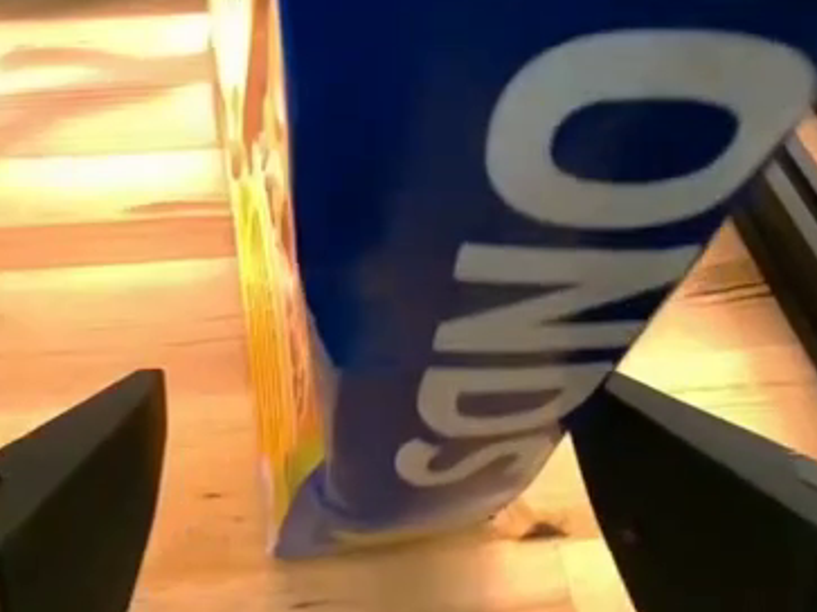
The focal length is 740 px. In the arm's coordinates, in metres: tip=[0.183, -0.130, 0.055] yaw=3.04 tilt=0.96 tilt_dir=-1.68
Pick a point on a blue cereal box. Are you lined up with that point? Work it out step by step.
Blue cereal box: at (530, 46)
Going straight down, the gripper lands at: (346, 533)
Error right in the picture ≈ 0.004 m
Error up in the picture ≈ -0.008 m (measured parallel to the ground, though from here the point appears above the landing spot)
Picture right, in the arm's axes = (cos(yaw), sin(yaw)) = (cos(3.04), sin(3.04)) = (-0.995, 0.101)
Picture up, in the arm's axes = (-sin(yaw), cos(yaw)) = (-0.101, -0.995)
Move = error right · picture right + error up · picture up = 0.004 · (-0.995, 0.101) + (-0.008) · (-0.101, -0.995) = (-0.003, 0.008) m
New position = tip + move = (0.183, -0.130) + (-0.003, 0.008) = (0.180, -0.122) m
Distance to move = √((-0.003)² + 0.008²) = 0.009 m
Lined up (within 0.02 m)? 0.009 < 0.02, so yes
